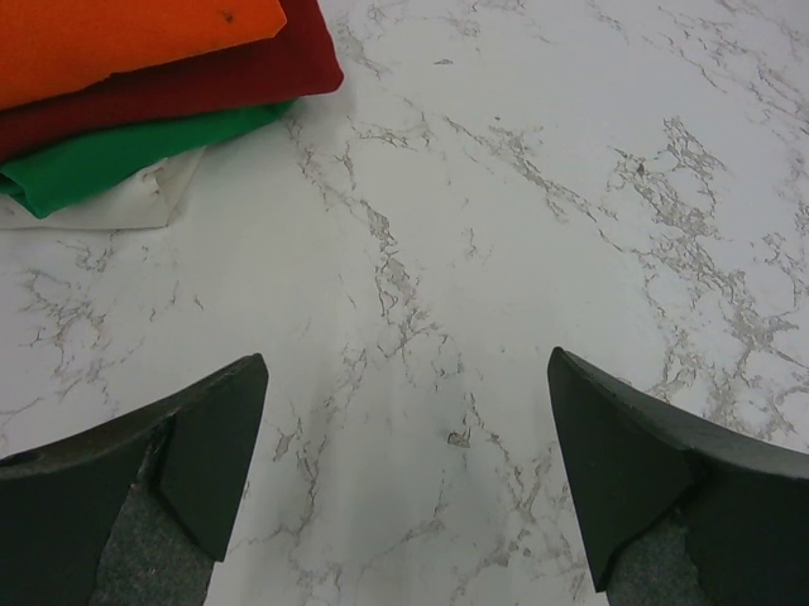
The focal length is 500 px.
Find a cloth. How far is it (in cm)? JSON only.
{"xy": [48, 179], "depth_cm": 20.8}
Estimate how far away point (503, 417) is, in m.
0.213
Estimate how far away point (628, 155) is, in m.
0.291
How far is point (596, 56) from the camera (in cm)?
33.7
